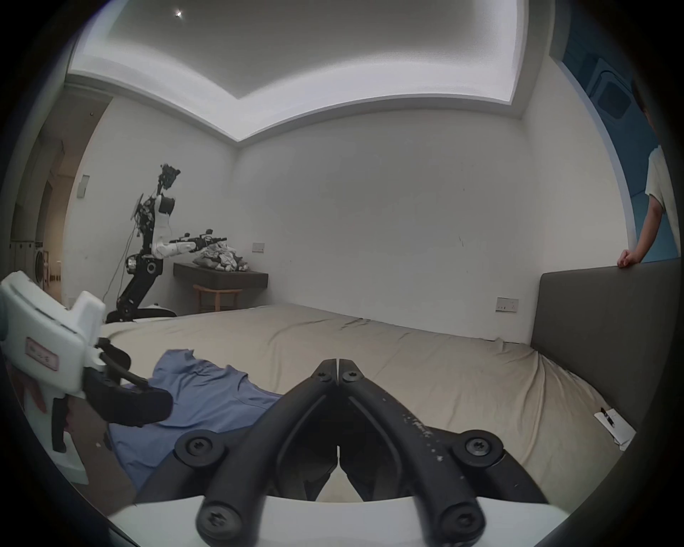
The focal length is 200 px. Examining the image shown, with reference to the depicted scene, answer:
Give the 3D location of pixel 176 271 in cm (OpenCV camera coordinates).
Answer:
(-172.4, -2.6, 165.2)

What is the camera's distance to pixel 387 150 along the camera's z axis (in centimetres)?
141.9

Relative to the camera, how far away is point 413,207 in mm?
1346

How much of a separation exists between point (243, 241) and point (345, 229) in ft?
3.900

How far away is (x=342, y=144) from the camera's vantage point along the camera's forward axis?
62.12 inches

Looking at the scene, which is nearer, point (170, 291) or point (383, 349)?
point (383, 349)

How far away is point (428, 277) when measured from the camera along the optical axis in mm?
1302

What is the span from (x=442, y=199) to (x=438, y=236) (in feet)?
0.890

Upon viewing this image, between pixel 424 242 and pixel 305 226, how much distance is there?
979 mm

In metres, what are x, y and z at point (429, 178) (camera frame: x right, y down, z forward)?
(0.639, -0.701, 1.298)

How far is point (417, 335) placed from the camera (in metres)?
1.162

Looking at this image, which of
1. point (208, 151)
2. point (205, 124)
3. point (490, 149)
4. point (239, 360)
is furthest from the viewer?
point (208, 151)

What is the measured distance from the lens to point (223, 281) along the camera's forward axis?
1.398 metres

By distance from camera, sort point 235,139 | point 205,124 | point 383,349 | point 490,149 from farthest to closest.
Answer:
point 235,139, point 205,124, point 490,149, point 383,349

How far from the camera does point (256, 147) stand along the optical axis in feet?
6.650

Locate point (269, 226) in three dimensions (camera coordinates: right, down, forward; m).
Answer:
(-0.708, -0.464, 1.864)

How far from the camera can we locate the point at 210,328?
0.841 m

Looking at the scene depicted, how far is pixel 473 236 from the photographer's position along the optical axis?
1.179 metres

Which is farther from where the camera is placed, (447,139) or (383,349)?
(447,139)

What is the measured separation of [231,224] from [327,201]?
4.232 ft

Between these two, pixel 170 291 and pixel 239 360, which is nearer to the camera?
pixel 239 360

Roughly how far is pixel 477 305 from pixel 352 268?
0.944m

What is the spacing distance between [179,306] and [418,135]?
2.899m
